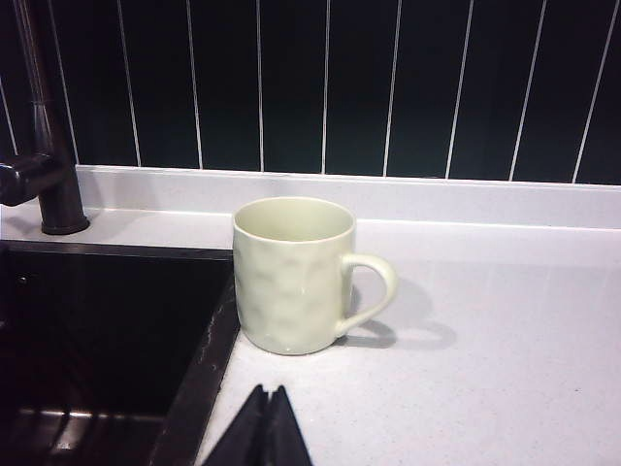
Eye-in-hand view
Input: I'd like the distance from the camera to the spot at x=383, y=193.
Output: I'd say 55.0 cm.
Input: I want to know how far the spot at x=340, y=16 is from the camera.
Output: Roughly 48.8 cm.
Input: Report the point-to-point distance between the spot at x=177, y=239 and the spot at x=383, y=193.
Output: 25.3 cm
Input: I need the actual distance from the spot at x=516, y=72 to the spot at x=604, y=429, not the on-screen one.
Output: That's roughly 39.0 cm.
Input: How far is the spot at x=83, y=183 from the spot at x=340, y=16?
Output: Straight line: 37.1 cm.
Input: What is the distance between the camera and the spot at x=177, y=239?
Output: I'd estimate 49.8 cm.
